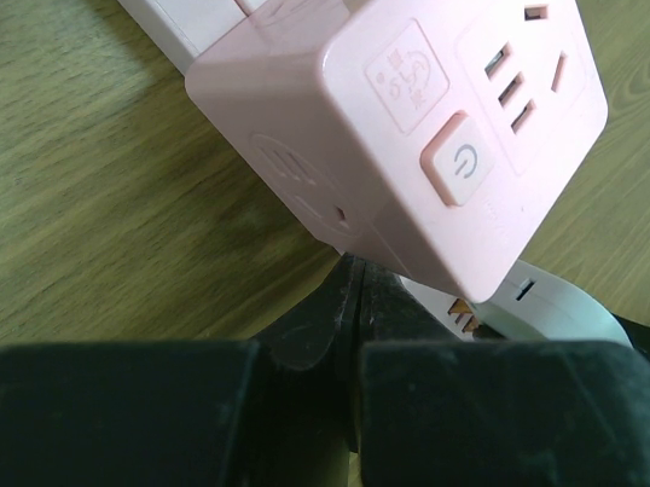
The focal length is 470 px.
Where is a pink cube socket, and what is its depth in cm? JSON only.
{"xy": [299, 138], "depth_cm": 9.0}
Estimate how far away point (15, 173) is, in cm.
11.4
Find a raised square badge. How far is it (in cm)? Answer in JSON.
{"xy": [406, 76], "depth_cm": 7.8}
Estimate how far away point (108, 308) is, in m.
0.132
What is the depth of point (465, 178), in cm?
8.8
